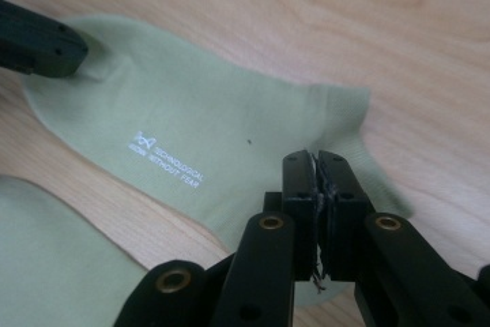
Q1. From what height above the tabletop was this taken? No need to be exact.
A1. 13 centimetres

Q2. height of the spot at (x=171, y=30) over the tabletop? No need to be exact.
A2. 0 centimetres

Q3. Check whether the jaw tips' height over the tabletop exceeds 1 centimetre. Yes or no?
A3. yes

